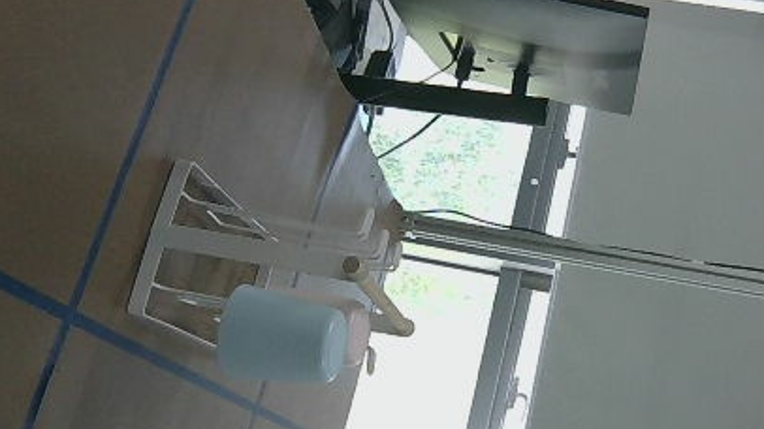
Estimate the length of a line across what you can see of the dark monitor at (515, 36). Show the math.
Physical span ≈ 31.4 cm
Endpoints: (398, 13), (640, 62)
Apparent span = sqrt((640 - 398)^2 + (62 - 13)^2) = 247 px
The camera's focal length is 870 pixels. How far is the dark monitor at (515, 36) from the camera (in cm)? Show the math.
Depth = focal length * physical span / apparent span = 870 * 31.4 / 247 = 110.6 cm
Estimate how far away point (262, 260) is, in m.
0.675
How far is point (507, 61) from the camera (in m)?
1.213
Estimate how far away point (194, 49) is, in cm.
70.8
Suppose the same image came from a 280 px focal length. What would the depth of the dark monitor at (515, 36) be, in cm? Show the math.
Depth = focal length * physical span / apparent span = 280 * 31.4 / 247 = 35.6 cm
